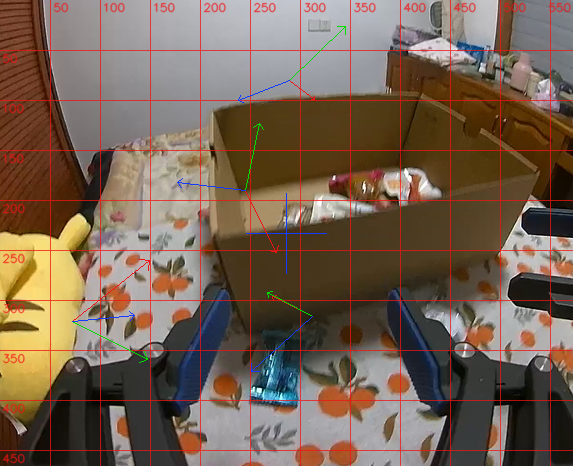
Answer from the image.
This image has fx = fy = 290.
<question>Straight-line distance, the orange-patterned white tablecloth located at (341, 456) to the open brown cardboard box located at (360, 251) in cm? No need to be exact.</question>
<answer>Approx. 15 cm</answer>
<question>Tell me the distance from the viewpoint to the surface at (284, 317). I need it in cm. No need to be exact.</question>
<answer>Approx. 24 cm</answer>
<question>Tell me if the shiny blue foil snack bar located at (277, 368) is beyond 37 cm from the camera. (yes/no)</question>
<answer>No</answer>
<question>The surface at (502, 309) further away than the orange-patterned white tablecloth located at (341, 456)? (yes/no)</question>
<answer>Yes</answer>
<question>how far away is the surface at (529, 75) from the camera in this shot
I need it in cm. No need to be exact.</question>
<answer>Approx. 100 cm</answer>
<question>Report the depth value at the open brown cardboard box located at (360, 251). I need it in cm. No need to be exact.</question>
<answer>Approx. 20 cm</answer>
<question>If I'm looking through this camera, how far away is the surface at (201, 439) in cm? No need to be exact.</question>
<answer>Approx. 17 cm</answer>
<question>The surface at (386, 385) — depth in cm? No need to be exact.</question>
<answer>Approx. 20 cm</answer>
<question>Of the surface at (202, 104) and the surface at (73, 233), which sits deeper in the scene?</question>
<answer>The surface at (202, 104)</answer>
